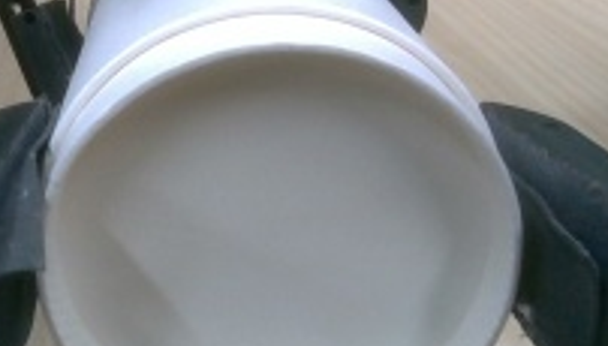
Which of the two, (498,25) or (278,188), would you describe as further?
(498,25)

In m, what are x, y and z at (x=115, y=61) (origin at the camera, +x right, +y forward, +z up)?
(-0.022, 0.073, 0.013)

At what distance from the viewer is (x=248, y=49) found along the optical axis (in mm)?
68

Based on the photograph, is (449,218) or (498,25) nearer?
(449,218)

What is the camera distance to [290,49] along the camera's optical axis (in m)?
0.069

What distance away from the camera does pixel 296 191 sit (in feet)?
0.254

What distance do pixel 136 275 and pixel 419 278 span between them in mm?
34

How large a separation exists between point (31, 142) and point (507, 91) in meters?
0.248

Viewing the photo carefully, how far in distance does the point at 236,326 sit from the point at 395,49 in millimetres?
39

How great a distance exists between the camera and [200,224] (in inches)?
3.04

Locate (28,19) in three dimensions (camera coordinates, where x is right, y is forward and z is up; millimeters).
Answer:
(-64, 142, 35)

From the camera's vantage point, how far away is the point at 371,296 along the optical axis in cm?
8.4

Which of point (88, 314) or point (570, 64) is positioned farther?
point (570, 64)

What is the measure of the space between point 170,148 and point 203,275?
0.66 inches

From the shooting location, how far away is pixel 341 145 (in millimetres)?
76

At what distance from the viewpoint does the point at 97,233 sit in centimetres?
7.6

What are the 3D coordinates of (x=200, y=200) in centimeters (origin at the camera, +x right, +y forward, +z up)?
(-1.2, 7.6, -0.3)

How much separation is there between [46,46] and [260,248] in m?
0.093

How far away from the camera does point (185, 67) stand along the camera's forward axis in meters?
0.068

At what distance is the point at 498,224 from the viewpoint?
0.082 metres

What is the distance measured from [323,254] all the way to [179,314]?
1.9cm
